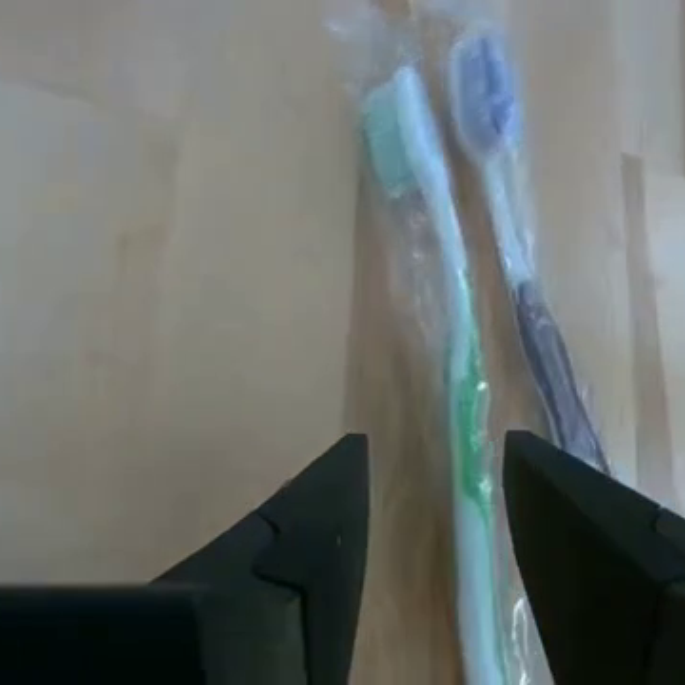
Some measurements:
- In the tool frame, what's the up-or-down component of the offset to the toothbrush near [486, 111] from the tool axis? I need it in cm.
- Looks like 6 centimetres up.
- Is the toothbrush near [486, 111] on the left or right of the gripper as seen in the photo?
- Right, judging by the image.
- Is the handle leftwards compared to the claw?
- no
- How far forward along the approach axis does the toothbrush near [486, 111] sit relative to the gripper's fingertips? I need it in cm.
- That'd be 8 centimetres.
- How far does the hand need to go straight ahead to be even with the handle? I need it in cm.
- I'd say 5 centimetres.
